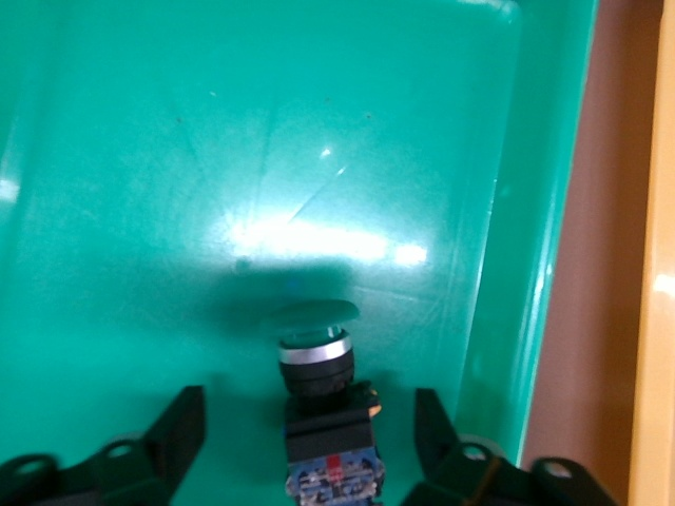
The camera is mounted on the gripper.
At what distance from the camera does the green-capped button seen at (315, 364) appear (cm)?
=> ~14.9 centimetres
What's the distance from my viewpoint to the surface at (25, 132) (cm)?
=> ~17.3 centimetres
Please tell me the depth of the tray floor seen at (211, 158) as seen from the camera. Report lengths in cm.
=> ~17.9 centimetres
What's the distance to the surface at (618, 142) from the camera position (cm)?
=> ~19.5 centimetres
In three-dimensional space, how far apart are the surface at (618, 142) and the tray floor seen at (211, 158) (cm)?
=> ~19.2 centimetres
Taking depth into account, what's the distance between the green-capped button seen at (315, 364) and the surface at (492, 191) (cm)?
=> ~11.3 centimetres
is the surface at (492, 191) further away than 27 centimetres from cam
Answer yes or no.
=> no
